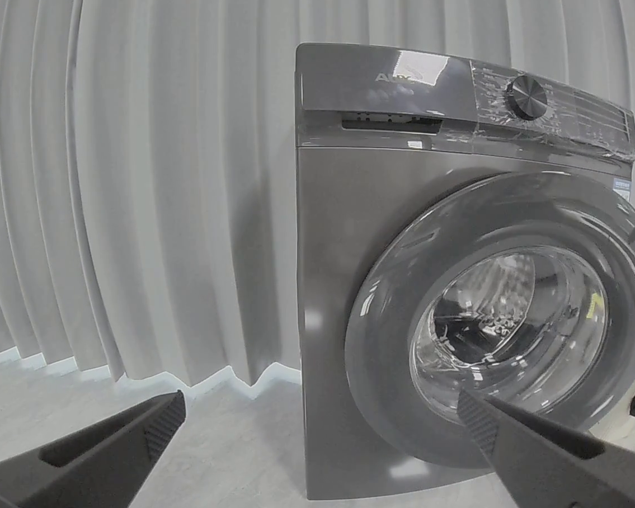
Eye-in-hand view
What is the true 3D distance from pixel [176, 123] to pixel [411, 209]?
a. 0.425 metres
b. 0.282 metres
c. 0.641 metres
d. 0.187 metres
c.
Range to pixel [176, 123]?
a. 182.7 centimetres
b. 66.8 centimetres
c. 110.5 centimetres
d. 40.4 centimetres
b.
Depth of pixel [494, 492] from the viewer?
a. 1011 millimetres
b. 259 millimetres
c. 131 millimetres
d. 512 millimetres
d.
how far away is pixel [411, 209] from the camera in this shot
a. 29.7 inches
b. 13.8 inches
b.
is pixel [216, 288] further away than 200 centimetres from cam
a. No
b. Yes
a.
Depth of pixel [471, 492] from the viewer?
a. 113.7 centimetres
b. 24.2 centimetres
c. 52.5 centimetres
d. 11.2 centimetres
c.
